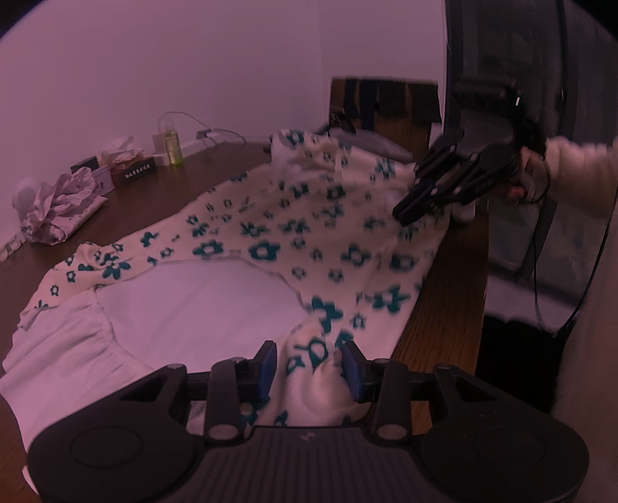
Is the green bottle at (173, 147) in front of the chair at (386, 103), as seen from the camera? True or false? true
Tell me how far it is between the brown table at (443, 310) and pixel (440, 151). about 18.1 cm
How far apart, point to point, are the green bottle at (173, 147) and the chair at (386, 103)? about 67.3 cm
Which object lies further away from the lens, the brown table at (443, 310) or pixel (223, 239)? pixel (223, 239)
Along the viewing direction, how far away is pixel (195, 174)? about 49.8 cm
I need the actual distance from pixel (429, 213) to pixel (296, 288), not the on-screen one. about 18.0 cm
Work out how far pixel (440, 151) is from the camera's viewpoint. about 26.6 cm
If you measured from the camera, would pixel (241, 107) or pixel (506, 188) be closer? pixel (506, 188)
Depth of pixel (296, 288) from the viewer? about 21.5 cm
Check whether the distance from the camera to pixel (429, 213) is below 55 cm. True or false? true
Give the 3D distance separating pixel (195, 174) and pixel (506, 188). about 51.0 cm
